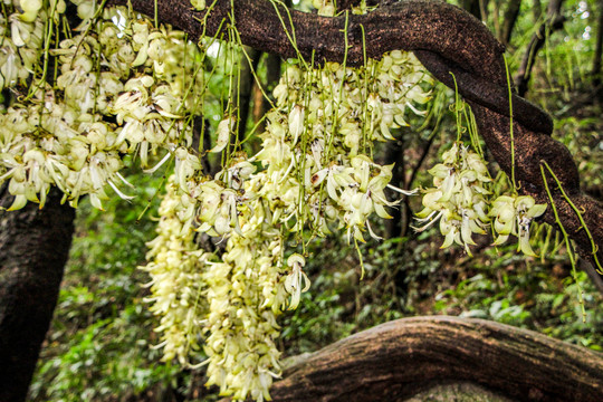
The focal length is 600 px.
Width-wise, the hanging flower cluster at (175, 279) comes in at 0.075 meters.
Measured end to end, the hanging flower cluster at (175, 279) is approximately 0.260 meters.
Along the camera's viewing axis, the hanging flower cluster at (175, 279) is 0.836 meters out.
